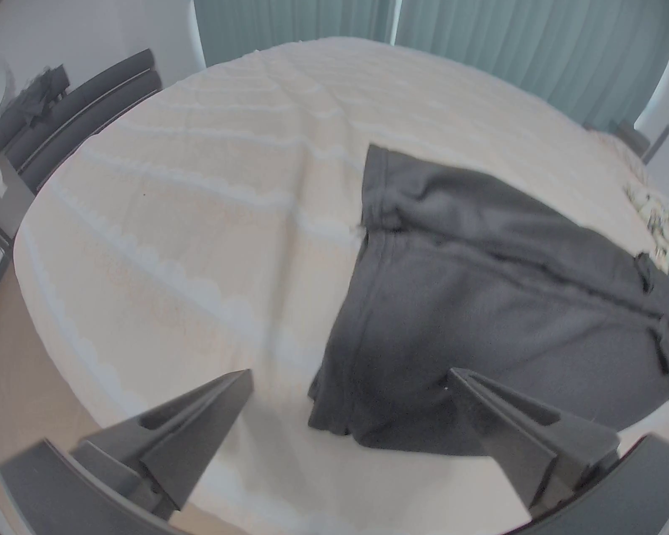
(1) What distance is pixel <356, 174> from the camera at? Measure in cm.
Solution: around 17.4 centimetres
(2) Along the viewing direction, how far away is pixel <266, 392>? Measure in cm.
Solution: around 9.4 centimetres
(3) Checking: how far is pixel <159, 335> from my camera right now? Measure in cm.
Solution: around 10.2 centimetres
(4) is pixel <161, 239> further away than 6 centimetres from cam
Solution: yes
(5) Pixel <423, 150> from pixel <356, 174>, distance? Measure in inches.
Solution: around 3.6 inches
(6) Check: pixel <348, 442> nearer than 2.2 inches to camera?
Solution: no
